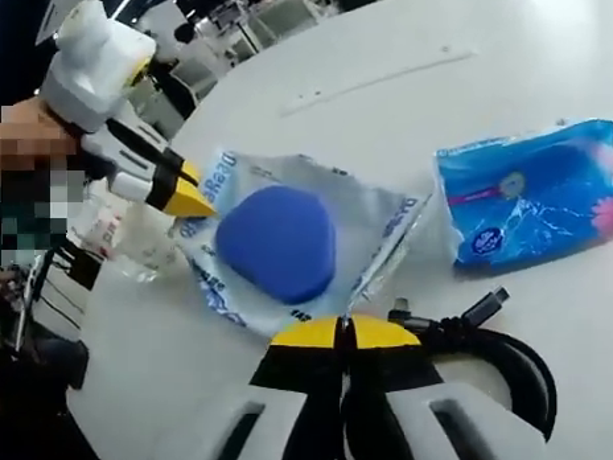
Find the distance between the blue tissue pack at pixel [533, 193] and the camera. I need it in mm. Answer in a sentence.
Answer:
The blue tissue pack at pixel [533, 193] appears at a camera distance of 126 mm.
Which is the more distant of the spot at pixel [480, 176] and the spot at pixel [441, 262]? Answer in a sentence.
Answer:
Seen from the camera, of the spot at pixel [480, 176] and the spot at pixel [441, 262] the further one is the spot at pixel [441, 262].
How far away from the viewer does the spot at pixel [238, 341] sit (mm)? Answer in a sentence.
Answer:
The camera sees the spot at pixel [238, 341] at a depth of 208 mm.
Please verify whether the lens is less than 300 mm from the spot at pixel [110, 132].
Answer:
Yes
Taking the spot at pixel [500, 57] as the closer one, how much farther is the spot at pixel [216, 9] (mm)? Answer in a sentence.
Answer:
The spot at pixel [216, 9] sits deeper in the scene than the spot at pixel [500, 57], by 2273 mm.
Camera distance of the spot at pixel [330, 372] (mm)? Answer in a sentence.
Answer:
The spot at pixel [330, 372] appears at a camera distance of 75 mm.
